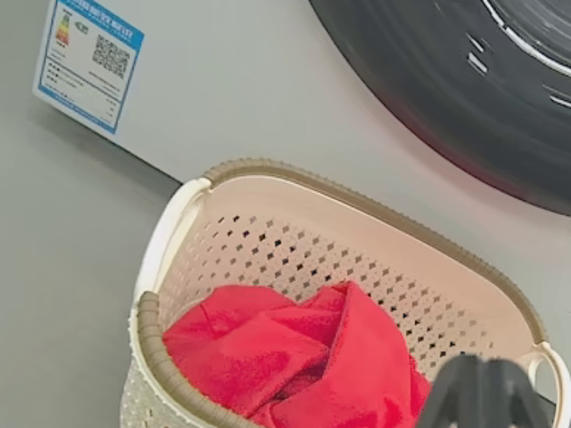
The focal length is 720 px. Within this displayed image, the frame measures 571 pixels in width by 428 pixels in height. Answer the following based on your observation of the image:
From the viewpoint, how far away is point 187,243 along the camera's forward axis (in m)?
0.483

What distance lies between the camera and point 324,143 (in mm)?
545

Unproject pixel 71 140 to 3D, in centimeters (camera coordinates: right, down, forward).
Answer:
(-16.3, -5.6, 64.8)

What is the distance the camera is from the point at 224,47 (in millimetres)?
529

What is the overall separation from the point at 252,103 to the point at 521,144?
0.206 metres

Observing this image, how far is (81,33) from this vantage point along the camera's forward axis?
573 mm

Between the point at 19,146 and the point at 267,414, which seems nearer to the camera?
the point at 267,414

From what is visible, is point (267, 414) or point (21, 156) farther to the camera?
point (21, 156)

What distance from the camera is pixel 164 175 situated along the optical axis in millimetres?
658

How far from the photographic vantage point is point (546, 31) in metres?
0.436

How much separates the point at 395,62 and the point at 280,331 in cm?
18.5

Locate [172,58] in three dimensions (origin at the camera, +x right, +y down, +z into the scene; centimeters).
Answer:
(-7.4, -10.7, 55.3)

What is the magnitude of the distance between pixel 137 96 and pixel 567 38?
0.316m

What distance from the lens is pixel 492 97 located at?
422mm

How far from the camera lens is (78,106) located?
24.22 inches

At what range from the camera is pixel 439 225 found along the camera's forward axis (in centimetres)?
54.9

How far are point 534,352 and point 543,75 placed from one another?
210mm

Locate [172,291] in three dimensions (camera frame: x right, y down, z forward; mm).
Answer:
(-69, 52, 506)

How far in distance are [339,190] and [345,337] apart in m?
0.109

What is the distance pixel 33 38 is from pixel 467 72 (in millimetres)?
426
